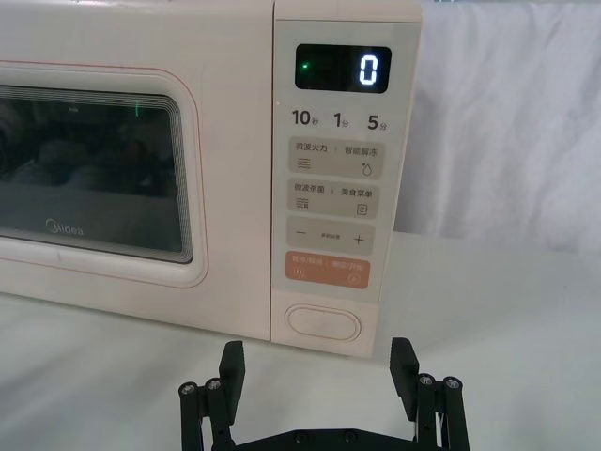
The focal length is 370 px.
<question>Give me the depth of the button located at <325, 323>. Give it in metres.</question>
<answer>0.281</answer>
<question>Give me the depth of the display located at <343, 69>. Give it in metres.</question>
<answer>0.208</answer>
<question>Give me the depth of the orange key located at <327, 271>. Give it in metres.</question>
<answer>0.262</answer>
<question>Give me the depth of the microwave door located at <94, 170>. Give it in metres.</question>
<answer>0.275</answer>
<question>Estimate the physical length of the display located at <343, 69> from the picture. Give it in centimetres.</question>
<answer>5.3</answer>
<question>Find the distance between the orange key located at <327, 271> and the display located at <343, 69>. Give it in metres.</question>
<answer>0.132</answer>
